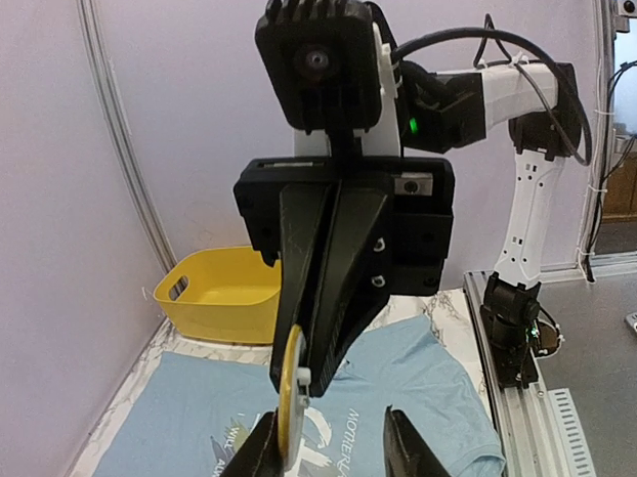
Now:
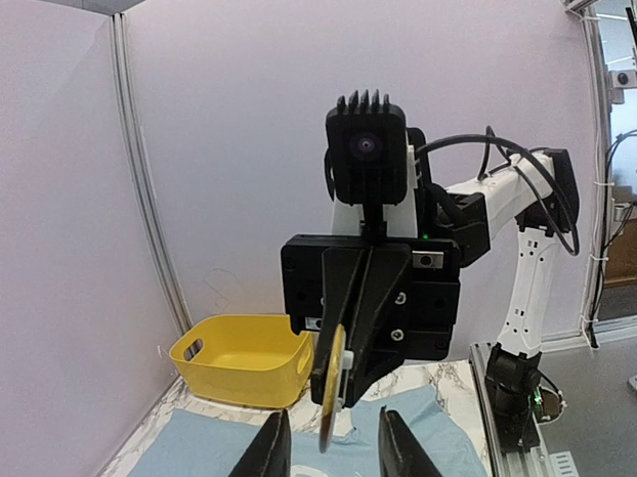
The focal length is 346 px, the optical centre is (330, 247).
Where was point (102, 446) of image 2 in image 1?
[94, 400]
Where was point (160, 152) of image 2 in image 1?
[131, 84]
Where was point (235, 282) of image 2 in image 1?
[217, 213]
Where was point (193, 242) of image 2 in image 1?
[171, 175]
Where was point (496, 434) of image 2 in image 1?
[493, 369]
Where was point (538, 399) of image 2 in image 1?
[535, 332]
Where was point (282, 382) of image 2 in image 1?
[269, 316]
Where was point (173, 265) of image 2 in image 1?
[153, 202]
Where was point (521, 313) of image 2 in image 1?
[519, 241]
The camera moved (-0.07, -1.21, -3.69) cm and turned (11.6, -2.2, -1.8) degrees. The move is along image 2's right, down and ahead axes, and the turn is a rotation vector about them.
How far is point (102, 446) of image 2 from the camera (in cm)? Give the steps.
Match in image 1: (94, 400)
Lens distortion: too large to triangulate
Estimated depth ≈ 52.4 cm
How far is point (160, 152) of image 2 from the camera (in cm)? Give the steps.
Match in image 1: (131, 84)
Lens distortion: too large to triangulate
Estimated depth ≈ 74.0 cm
